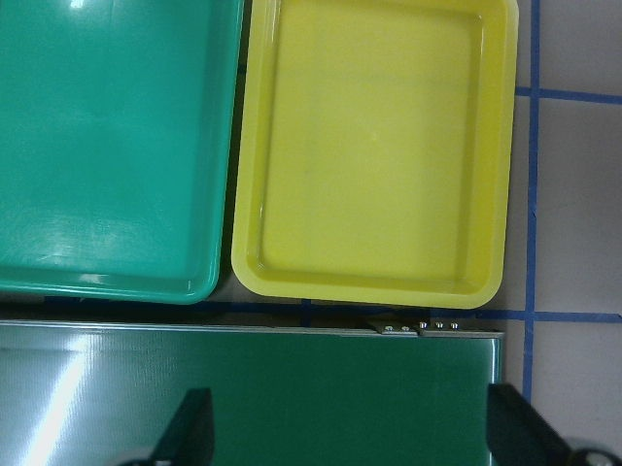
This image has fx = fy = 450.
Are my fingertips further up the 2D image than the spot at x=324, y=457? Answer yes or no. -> Yes
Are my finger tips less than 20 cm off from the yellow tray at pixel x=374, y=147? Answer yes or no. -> No
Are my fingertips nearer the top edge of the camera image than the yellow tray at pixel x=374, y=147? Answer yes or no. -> No
